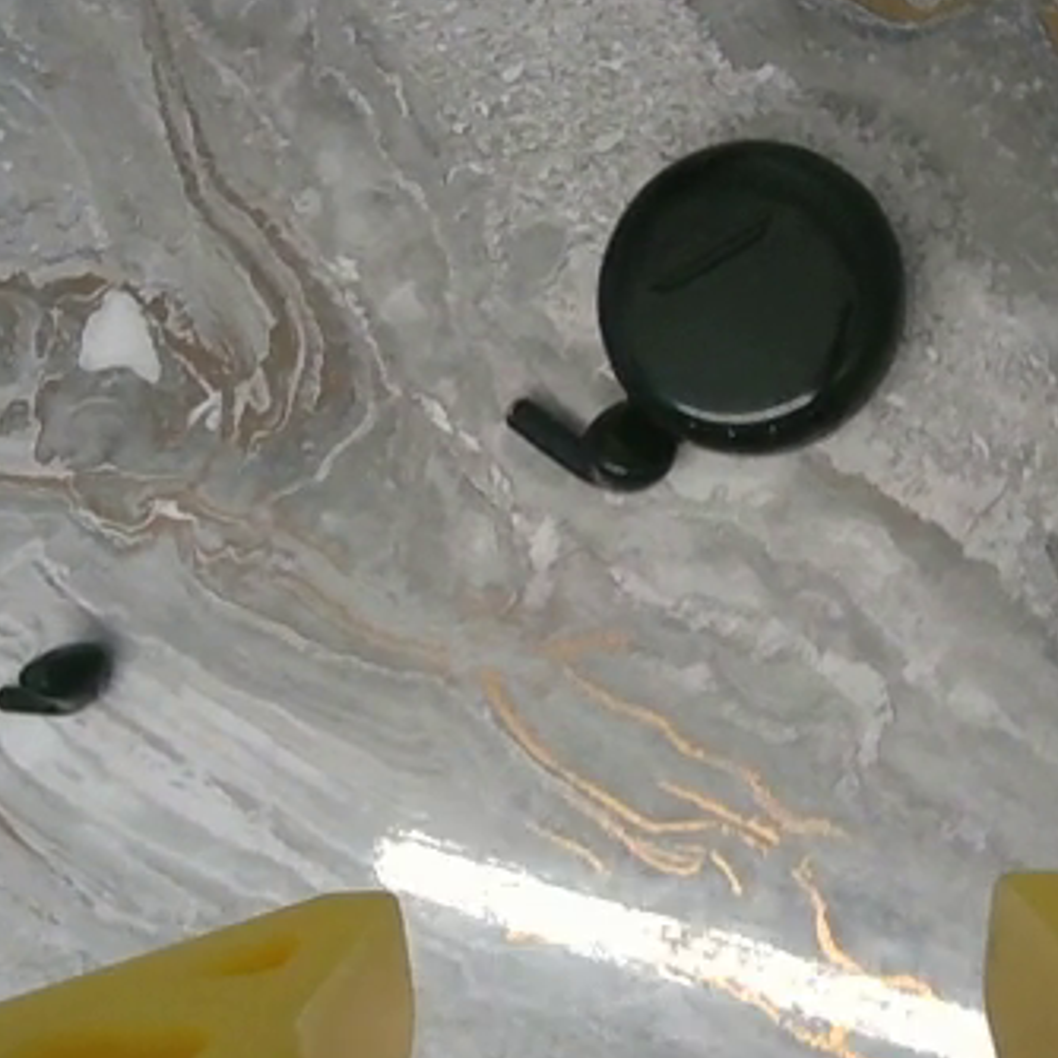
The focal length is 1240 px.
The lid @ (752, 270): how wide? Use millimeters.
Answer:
approx. 48 mm
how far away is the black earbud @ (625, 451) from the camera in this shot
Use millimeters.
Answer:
approx. 206 mm
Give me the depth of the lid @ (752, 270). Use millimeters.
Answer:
approx. 188 mm
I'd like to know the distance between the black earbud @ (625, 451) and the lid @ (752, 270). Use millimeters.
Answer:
approx. 38 mm
